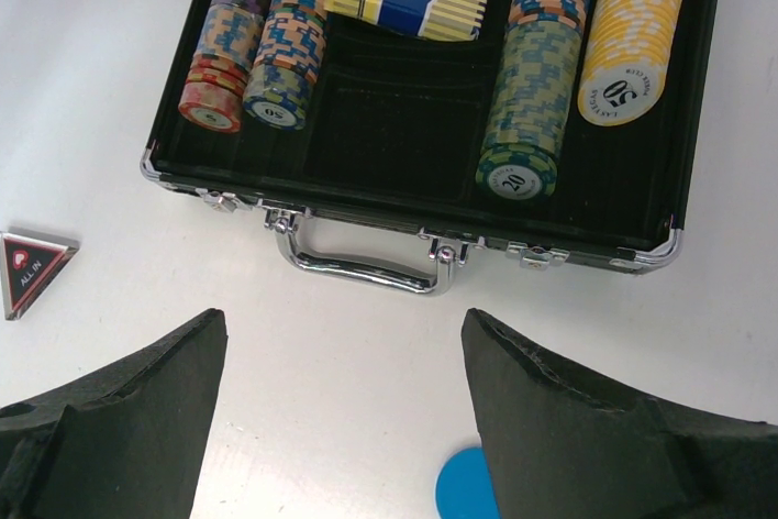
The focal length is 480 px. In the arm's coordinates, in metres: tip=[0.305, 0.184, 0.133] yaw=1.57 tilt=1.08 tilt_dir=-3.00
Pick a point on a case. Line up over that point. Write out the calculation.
Case: at (374, 169)
Where the gripper would land: (405, 330)
Error right in the picture ≈ -0.014 m
Error up in the picture ≈ 0.094 m
Picture right, in the arm's axes = (cos(yaw), sin(yaw)) = (cos(1.57), sin(1.57)) = (0.001, 1.000)
Picture up, in the arm's axes = (-sin(yaw), cos(yaw)) = (-1.000, 0.001)
Move = error right * picture right + error up * picture up = -0.014 * (0.001, 1.000) + 0.094 * (-1.000, 0.001) = (-0.094, -0.014) m
New position = tip + move = (0.305, 0.184) + (-0.094, -0.014) = (0.211, 0.170) m
Distance to move = sqrt((-0.094)^2 + (-0.014)^2) = 0.095 m
Lined up before the move (within 0.02 m)? 0.095 >= 0.02, so no
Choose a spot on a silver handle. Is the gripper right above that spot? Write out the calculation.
Silver handle: at (364, 269)
Where the gripper would land: (405, 330)
Error right in the picture ≈ -0.022 m
Error up in the picture ≈ 0.035 m
Picture right, in the arm's axes = (cos(yaw), sin(yaw)) = (cos(1.57), sin(1.57)) = (0.001, 1.000)
Picture up, in the arm's axes = (-sin(yaw), cos(yaw)) = (-1.000, 0.001)
Move = error right * picture right + error up * picture up = -0.022 * (0.001, 1.000) + 0.035 * (-1.000, 0.001) = (-0.035, -0.022) m
New position = tip + move = (0.305, 0.184) + (-0.035, -0.022) = (0.270, 0.162) m
Distance to move = sqrt((-0.035)^2 + (-0.022)^2) = 0.041 m
Lined up (within 0.02 m)? 0.041 >= 0.02, so no
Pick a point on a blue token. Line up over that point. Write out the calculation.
Blue token: at (467, 506)
Where the gripper would land: (405, 330)
Error right in the picture ≈ 0.032 m
Error up in the picture ≈ -0.093 m
Picture right, in the arm's axes = (cos(yaw), sin(yaw)) = (cos(1.57), sin(1.57)) = (0.001, 1.000)
Picture up, in the arm's axes = (-sin(yaw), cos(yaw)) = (-1.000, 0.001)
Move = error right * picture right + error up * picture up = 0.032 * (0.001, 1.000) + (-0.093) * (-1.000, 0.001) = (0.093, 0.032) m
New position = tip + move = (0.305, 0.184) + (0.093, 0.032) = (0.398, 0.216) m
Distance to move = sqrt(0.093^2 + 0.032^2) = 0.098 m
Lined up before the move (within 0.02 m)? 0.098 >= 0.02, so no
